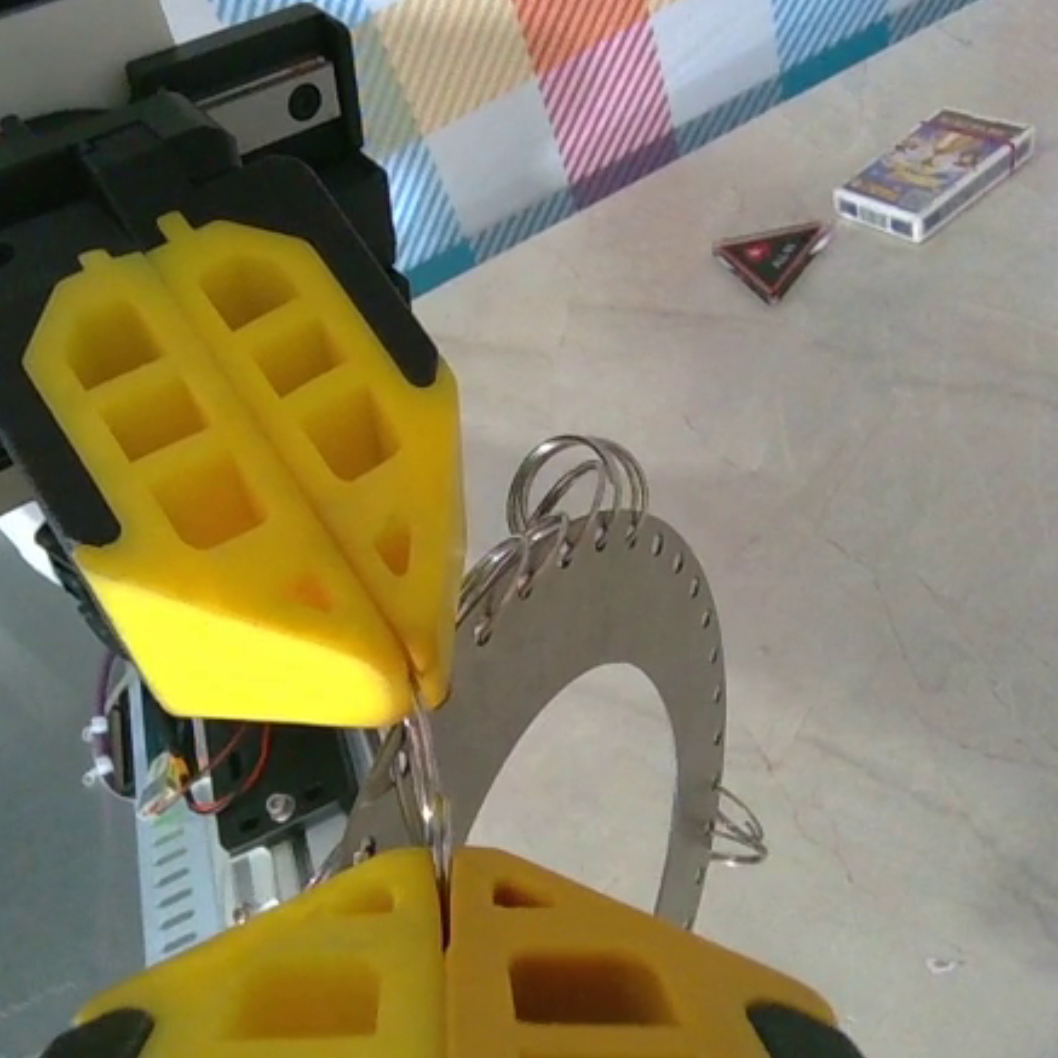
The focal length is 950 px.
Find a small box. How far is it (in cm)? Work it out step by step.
Position in the image: (955, 158)
Edges: (867, 224), (1002, 121)
Size in the image = sqrt((1002 - 867)^2 + (224 - 121)^2) = 170 px
Physical size: about 9.3 cm
Depth = focal length * physical size / size in the image = 950 * 9.3 / 170 = 52.0 cm
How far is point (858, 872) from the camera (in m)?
0.344
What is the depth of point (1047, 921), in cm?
31.3
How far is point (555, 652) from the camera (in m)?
0.152
